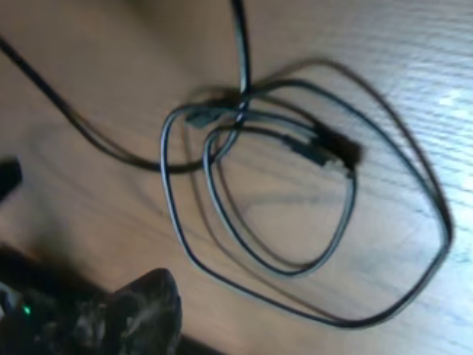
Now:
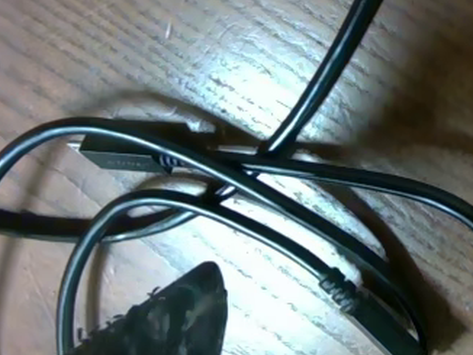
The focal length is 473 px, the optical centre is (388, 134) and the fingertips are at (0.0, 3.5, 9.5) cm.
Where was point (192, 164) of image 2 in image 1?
[217, 111]
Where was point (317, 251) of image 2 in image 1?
[282, 131]
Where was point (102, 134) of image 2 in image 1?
[187, 111]
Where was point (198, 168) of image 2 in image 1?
[220, 112]
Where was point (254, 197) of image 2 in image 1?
[249, 117]
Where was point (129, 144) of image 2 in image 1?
[197, 111]
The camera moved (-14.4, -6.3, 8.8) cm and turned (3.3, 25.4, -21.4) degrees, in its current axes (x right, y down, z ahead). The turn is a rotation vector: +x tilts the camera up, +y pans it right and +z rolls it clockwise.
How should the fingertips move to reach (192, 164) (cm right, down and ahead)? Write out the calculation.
Same point in image 1: (217, 111)
Lens distortion: small
With the camera's turn undone = (217, 111) rotated by (-3.3, -25.4, 21.4) degrees = (-56, 8)
Disparity in x = -56 − 192 = -248 px
Pixels from centre = -56 − 388 = -444 px
Depth = (focal length × move right − pixels from centre × move ahead) / disparity = (473 × (-14.4) − (-444) × 8.8) / (-248) = (-6811.2 − (-3907.2)) / (-248) = -2904 / (-248) = 11.7 cm
Right of the camera = (x − centre x) × depth / focal length = (192 − 388) × 11.7 / 473 = -4.8 cm
Down from the camera = (y − centre y) × depth / focal length = (164 − 134) × 11.7 / 473 = 0.7 cm
From the fingertips = (right, down, depth) − fingertips = (-4.8, 0.7, 11.7) − (0.0, 3.5, 9.5) = (-4.8, -2.8, 2.2) cm
Between the fingers? no
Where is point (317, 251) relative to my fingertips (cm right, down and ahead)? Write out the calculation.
Same point in image 1: (282, 131)
Lens distortion: small
With the camera's turn undone = (282, 131) rotated by (-3.3, -25.4, 21.4) degrees = (30, 68)
Disparity in x = 30 − 317 = -287 px
Pixels from centre = 30 − 388 = -358 px
Depth = (focal length × move right − pixels from centre × move ahead) / disparity = (473 × (-14.4) − (-358) × 8.8) / (-287) = (-6811.2 − (-3150.4)) / (-287) = -3660.8 / (-287) = 12.8 cm
Right of the camera = (x − centre x) × depth / focal length = (317 − 388) × 12.8 / 473 = -1.9 cm
Down from the camera = (y − centre y) × depth / focal length = (251 − 134) × 12.8 / 473 = 3.2 cm
From the fingertips = (right, down, depth) − fingertips = (-1.9, 3.2, 12.8) − (0.0, 3.5, 9.5) = (-1.9, -0.3, 3.3) cm
Between the fingers? no
